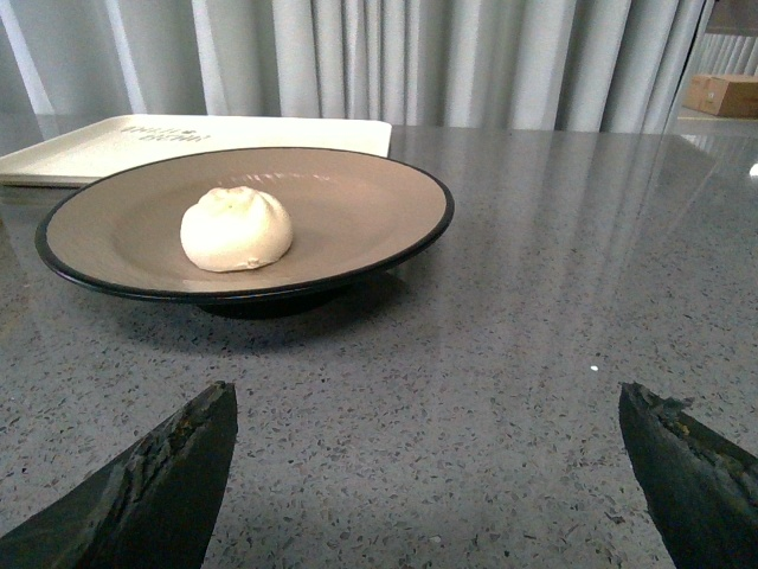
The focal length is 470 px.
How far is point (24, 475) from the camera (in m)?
0.168
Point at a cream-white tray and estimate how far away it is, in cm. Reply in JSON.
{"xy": [114, 145], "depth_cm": 57.1}
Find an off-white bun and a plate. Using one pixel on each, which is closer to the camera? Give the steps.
Off-white bun: at (238, 228), depth ≈ 23.5 cm
Plate: at (364, 210), depth ≈ 31.6 cm
Compare the depths: 23.5 < 31.6
Answer: off-white bun
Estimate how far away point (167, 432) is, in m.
0.079
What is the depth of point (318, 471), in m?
0.171
